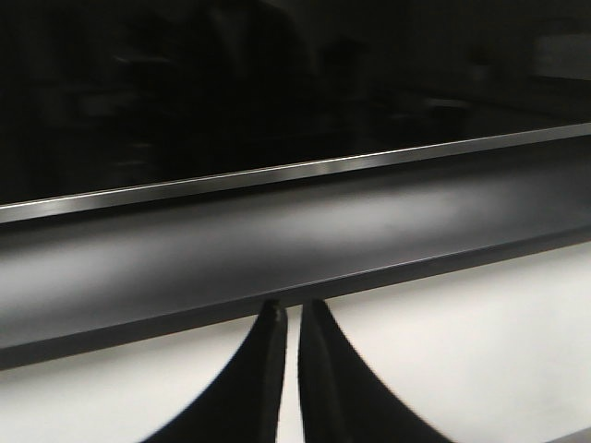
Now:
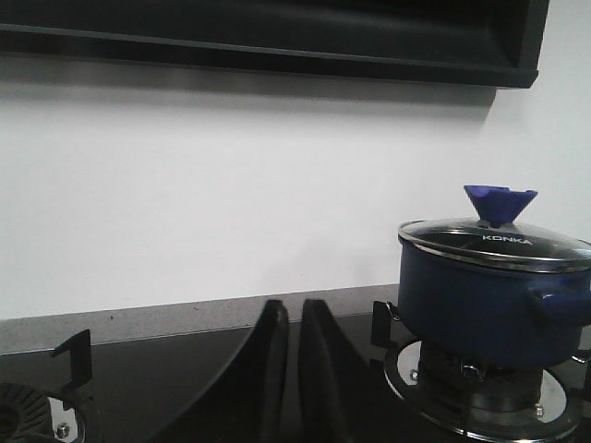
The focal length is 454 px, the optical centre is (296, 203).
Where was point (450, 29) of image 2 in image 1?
[571, 171]
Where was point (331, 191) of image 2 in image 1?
[442, 370]
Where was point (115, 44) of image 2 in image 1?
[190, 317]
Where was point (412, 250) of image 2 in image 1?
out of view
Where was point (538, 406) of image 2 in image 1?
out of view
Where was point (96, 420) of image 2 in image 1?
out of view
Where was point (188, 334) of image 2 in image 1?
out of view
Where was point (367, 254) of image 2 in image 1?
[489, 425]
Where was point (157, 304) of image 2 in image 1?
out of view
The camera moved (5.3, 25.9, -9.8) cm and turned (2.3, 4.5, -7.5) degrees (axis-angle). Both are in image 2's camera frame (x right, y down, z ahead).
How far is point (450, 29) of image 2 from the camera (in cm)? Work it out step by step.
Match in image 1: (571, 171)
Lens distortion: small
Without the rotation = (571, 171) rotated by (-2.3, -4.5, 7.5) degrees = (525, 223)
Disparity in y = 223 - 29 = 194 px
Pixels from centre = 223 - 203 = 20 px
Depth = (focal length * move down - pixels from centre * move ahead) / disparity = (454 * 25.9 - 20 * (-9.8)) / 194 = (11758.6 - (-196)) / 194 = 11954.6 / 194 = 61.6 cm
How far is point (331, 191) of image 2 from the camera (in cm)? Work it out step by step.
Match in image 1: (442, 370)
Lens distortion: small
Without the rotation = (442, 370) rotated by (-2.3, -4.5, 7.5) degrees = (382, 403)
Disparity in y = 403 - 191 = 212 px
Pixels from centre = 403 - 203 = 200 px
Depth = (focal length * move down - pixels from centre * move ahead) / disparity = (454 * 25.9 - 200 * (-9.8)) / 212 = (11758.6 - (-1960)) / 212 = 13718.6 / 212 = 64.7 cm
